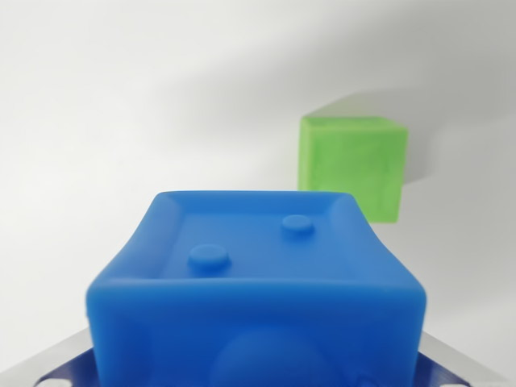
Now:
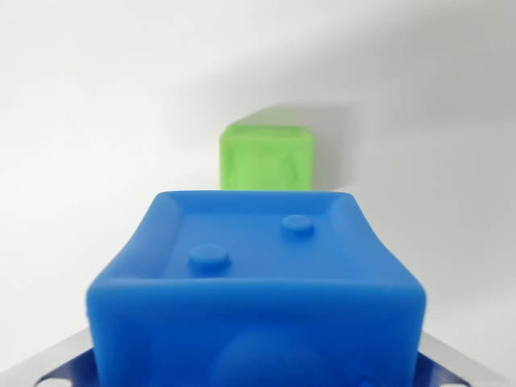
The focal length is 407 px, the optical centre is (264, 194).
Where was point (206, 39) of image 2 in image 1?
[279, 28]
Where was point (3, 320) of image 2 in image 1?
[63, 323]
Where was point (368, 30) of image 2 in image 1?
[448, 14]
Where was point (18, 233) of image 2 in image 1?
[81, 233]
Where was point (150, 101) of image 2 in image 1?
[219, 95]
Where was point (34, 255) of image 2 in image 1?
[97, 255]
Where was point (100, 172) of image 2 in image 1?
[166, 168]
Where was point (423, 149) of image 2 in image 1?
[502, 138]
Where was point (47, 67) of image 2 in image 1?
[115, 61]
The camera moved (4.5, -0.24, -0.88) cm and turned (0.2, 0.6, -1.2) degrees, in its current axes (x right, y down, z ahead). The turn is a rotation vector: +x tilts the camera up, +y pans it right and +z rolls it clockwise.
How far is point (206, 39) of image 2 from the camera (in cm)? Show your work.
Match in image 1: (279, 28)
Lens distortion: small
Corrected for the turn = (279, 28) rotated by (-0.2, -0.6, 1.2) degrees = (278, 30)
Disparity in x = 278 - 206 = 72 px
Pixels from centre = 278 - 264 = 14 px
Depth = (focal length * move right - pixels from centre * move ahead) / disparity = (407 * 4.5 - 14 * (-0.88)) / 72 = (1831.5 - (-12.32)) / 72 = 1843.82 / 72 = 25.6 cm
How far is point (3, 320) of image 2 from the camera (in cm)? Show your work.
Match in image 1: (63, 323)
Lens distortion: small
Corrected for the turn = (63, 323) rotated by (-0.2, -0.6, 1.2) degrees = (55, 321)
Disparity in x = 55 - 3 = 52 px
Pixels from centre = 55 - 264 = -209 px
Depth = (focal length * move right - pixels from centre * move ahead) / disparity = (407 * 4.5 - (-209) * (-0.88)) / 52 = (1831.5 - 183.92) / 52 = 1647.58 / 52 = 31.7 cm
